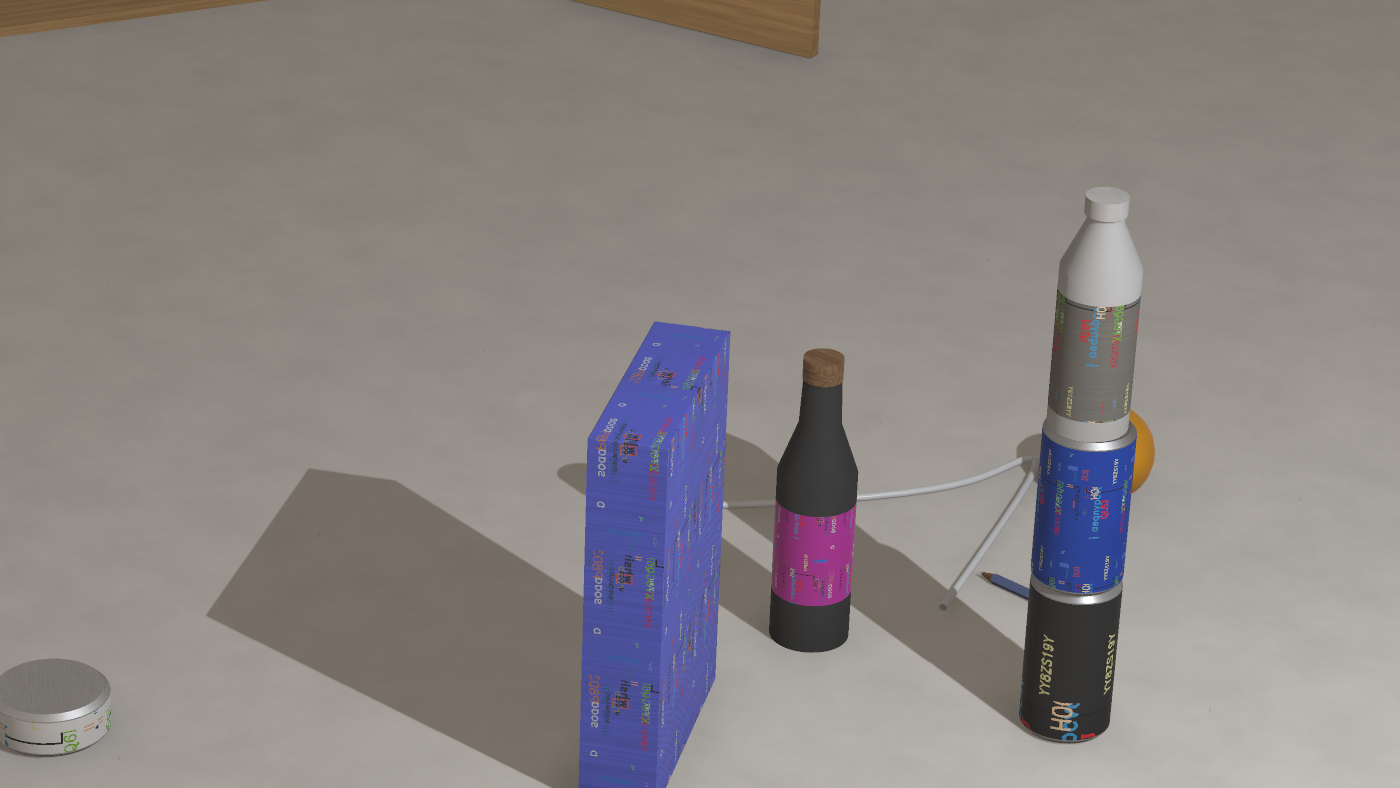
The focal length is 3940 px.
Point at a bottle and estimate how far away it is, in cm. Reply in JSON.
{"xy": [815, 517], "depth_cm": 289.2}
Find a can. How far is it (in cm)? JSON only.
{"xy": [53, 707], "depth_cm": 276.8}
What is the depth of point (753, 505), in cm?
314.1
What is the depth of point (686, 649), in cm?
277.3
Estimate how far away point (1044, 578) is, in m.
2.788
